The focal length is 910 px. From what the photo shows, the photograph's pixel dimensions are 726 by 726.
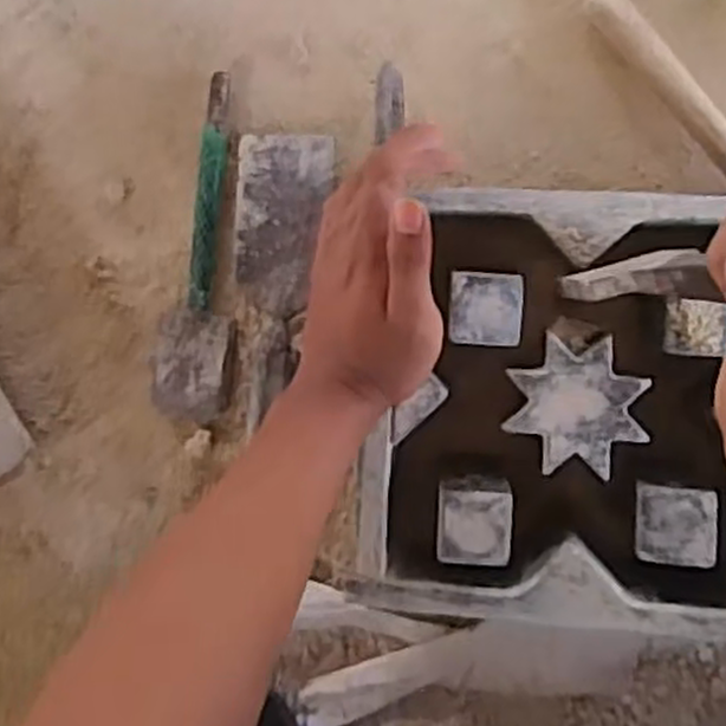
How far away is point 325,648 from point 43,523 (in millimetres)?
220

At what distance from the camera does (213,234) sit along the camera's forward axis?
0.641 metres

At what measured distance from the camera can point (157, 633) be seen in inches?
13.52

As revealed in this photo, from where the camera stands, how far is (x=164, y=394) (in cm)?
65.9

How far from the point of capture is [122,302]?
66.8 cm

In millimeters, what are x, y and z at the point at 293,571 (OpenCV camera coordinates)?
(-30, 87, 409)

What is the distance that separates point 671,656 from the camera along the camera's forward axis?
624 mm

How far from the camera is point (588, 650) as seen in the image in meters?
0.616

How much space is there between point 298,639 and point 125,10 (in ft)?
1.540

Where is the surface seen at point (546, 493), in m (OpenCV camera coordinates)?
(0.115, 0.078, 0.586)

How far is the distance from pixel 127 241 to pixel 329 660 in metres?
0.327

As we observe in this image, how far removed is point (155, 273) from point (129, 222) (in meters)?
0.042

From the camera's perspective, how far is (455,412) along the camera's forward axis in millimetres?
587

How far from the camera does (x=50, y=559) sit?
67.7cm

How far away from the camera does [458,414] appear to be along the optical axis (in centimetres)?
58.6

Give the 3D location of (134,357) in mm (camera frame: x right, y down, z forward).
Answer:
(-168, -7, 672)

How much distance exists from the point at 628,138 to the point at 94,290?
39.8 centimetres
